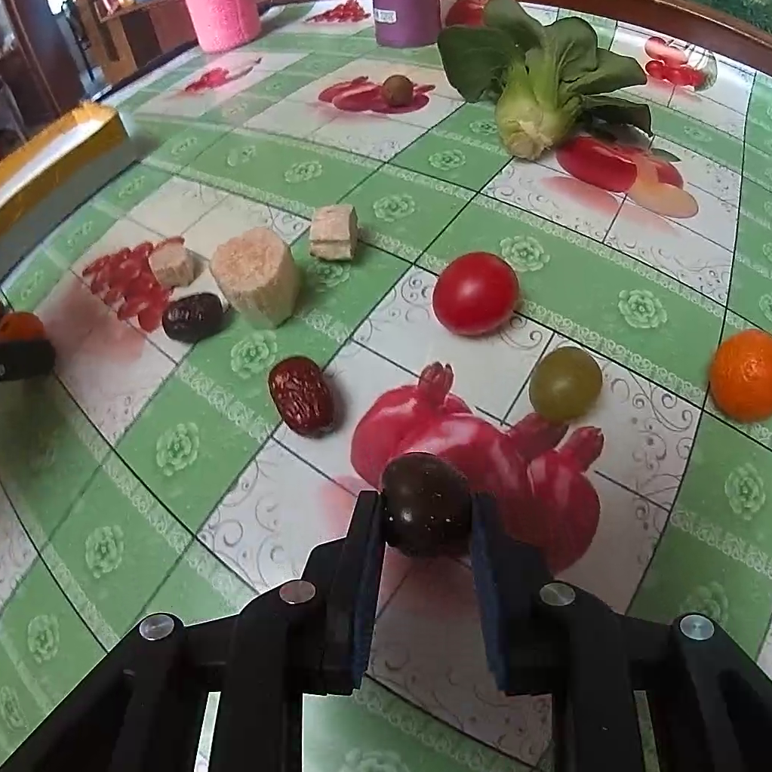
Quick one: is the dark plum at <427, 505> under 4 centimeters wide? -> yes
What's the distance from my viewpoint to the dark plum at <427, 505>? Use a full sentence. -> The distance from the camera to the dark plum at <427, 505> is 112 millimeters.
